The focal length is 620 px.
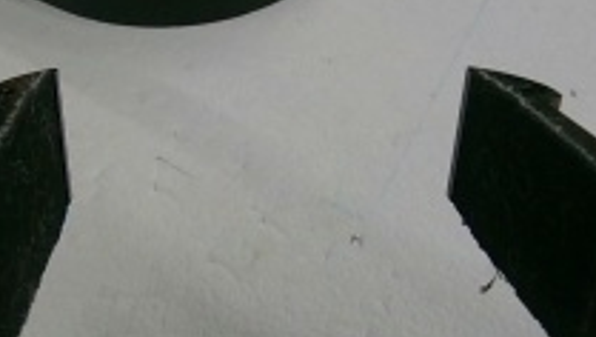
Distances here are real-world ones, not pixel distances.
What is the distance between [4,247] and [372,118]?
0.148m

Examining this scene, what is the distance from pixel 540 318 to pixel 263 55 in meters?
0.150

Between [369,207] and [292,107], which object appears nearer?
[369,207]

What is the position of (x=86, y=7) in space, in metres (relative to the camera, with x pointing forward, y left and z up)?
(0.224, 0.080, 0.061)

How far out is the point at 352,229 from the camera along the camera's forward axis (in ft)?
0.591

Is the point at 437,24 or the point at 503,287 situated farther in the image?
the point at 437,24

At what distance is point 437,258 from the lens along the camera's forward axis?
17.7 centimetres

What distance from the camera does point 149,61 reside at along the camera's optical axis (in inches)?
8.52

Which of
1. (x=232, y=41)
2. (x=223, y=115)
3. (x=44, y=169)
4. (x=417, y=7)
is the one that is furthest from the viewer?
(x=417, y=7)

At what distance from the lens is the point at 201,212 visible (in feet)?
0.585

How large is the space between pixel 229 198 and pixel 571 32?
149 mm

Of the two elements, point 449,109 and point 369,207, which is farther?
point 449,109

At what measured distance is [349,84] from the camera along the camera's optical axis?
8.55 inches

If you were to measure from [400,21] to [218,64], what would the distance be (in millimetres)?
73

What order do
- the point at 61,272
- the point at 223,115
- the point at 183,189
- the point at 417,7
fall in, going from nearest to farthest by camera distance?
the point at 61,272 < the point at 183,189 < the point at 223,115 < the point at 417,7

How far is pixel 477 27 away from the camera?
0.797ft

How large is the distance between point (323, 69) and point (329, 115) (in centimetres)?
2.2

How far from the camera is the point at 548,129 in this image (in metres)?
0.090

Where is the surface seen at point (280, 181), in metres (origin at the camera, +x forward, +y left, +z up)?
(0.189, 0.006, -0.004)

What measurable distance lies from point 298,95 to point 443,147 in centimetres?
4.9

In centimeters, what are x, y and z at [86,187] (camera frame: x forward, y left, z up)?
(18.0, 6.3, -0.6)

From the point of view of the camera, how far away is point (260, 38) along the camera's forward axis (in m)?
0.229

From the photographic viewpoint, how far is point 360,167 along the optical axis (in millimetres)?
195
